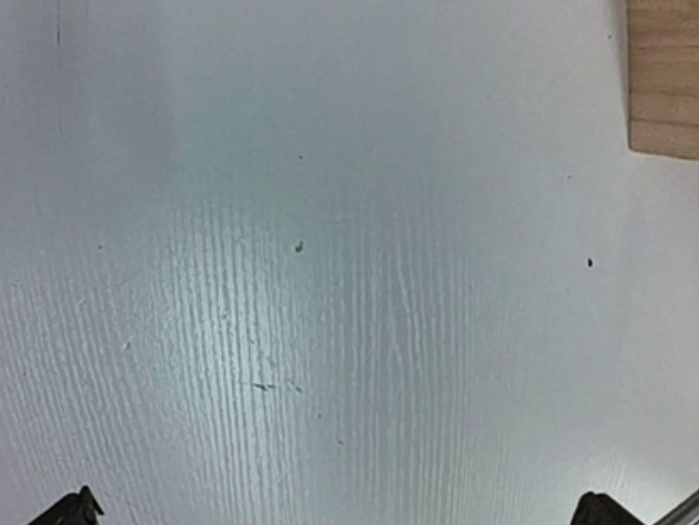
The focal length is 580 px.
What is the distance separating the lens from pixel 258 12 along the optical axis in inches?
7.94

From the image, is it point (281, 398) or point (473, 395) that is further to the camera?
point (473, 395)

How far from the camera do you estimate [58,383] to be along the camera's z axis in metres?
0.200

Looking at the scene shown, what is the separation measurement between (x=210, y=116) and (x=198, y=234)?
0.147 ft

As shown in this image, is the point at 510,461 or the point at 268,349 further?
the point at 510,461

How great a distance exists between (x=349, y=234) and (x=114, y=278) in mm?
98

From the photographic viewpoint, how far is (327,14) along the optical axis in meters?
0.214

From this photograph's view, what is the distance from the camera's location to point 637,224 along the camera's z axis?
0.336m

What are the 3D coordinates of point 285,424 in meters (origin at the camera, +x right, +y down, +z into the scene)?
(-0.029, 0.072, 0.250)

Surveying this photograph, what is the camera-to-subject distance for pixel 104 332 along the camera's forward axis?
0.670 feet

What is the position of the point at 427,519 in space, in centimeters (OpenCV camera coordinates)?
(4.5, 14.9, 31.1)

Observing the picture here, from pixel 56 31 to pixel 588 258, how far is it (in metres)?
0.294

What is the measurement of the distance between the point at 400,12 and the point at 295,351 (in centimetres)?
15.1

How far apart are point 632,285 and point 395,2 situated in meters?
0.241

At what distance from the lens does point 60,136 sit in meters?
0.180

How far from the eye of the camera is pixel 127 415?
216 millimetres

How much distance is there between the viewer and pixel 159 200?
203 millimetres

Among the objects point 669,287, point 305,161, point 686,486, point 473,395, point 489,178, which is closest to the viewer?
point 305,161

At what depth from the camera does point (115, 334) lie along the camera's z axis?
20.6cm

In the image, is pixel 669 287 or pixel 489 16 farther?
pixel 669 287

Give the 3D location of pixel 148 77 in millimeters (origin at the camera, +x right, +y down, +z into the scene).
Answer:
(-72, -66, 190)

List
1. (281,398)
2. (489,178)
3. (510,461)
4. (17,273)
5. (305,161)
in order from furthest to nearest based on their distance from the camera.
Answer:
(510,461), (489,178), (281,398), (305,161), (17,273)

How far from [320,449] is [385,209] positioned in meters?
0.116
